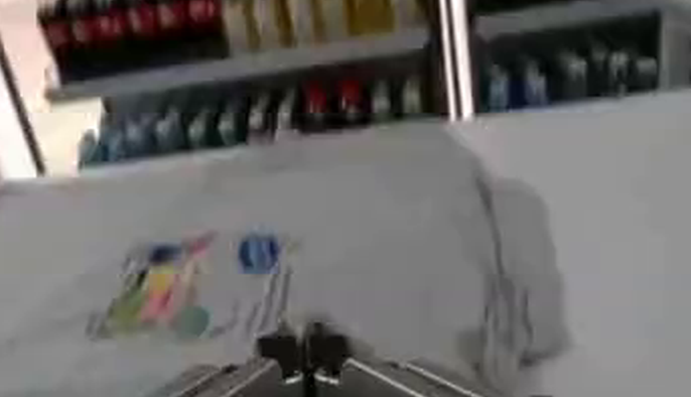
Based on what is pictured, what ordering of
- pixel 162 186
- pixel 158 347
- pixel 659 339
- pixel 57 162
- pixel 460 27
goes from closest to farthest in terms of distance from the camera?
pixel 659 339
pixel 158 347
pixel 162 186
pixel 460 27
pixel 57 162

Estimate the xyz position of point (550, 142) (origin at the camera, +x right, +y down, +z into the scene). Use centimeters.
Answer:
(18.9, -5.2, 64.0)

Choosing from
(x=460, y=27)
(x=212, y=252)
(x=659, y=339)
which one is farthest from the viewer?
(x=460, y=27)

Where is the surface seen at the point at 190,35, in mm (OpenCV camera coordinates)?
(-351, -366, 1479)

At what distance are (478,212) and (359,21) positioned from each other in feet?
3.18

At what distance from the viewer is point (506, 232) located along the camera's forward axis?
502 mm

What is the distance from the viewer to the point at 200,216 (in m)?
0.61

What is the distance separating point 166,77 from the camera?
4.807 ft

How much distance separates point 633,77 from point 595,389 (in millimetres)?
1203

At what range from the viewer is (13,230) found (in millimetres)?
644

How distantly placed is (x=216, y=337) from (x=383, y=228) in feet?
0.55

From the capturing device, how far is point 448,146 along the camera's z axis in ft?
2.18

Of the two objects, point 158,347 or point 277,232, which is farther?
point 277,232

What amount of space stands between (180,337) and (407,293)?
0.15 m

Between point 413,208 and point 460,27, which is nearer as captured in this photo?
point 413,208

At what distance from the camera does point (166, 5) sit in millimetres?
1429

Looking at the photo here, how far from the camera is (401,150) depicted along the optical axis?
0.68m

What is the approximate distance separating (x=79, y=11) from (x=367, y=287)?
1258mm

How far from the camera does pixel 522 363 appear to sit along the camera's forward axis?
37.7 cm

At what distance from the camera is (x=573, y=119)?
2.223 ft

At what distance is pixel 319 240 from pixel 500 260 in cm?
14.3

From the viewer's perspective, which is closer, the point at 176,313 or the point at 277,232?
the point at 176,313

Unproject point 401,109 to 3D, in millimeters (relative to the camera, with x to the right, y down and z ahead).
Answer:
(121, -196, 1503)
